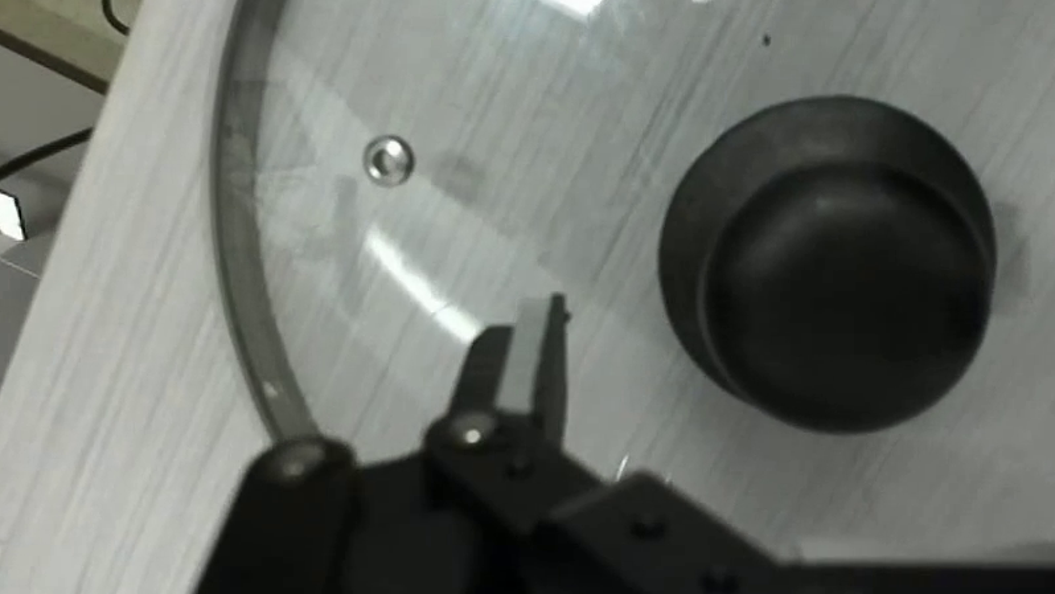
In the robot's view, is the black knob @ column 828, row 238 narrower than 3 centimeters? Yes or no?
No.
Assuming the black knob @ column 828, row 238 stays put, should the lid @ column 744, row 27 be carried down or up in the picture to reach it?
Down.
